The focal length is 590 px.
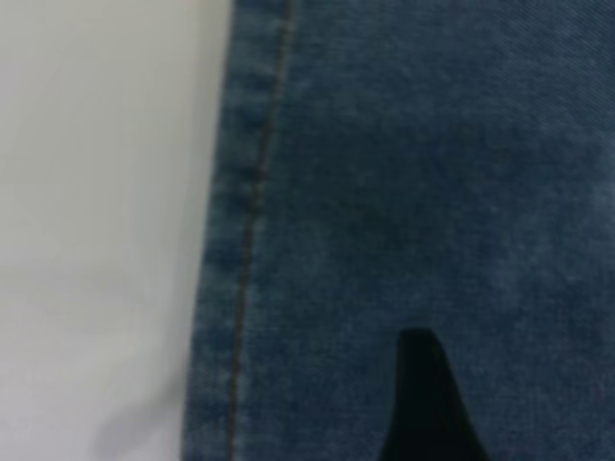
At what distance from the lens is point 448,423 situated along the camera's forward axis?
8.9 centimetres

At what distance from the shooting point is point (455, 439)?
0.085 m

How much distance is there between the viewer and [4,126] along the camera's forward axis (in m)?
0.181

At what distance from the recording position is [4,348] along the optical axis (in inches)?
6.99

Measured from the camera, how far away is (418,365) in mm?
112
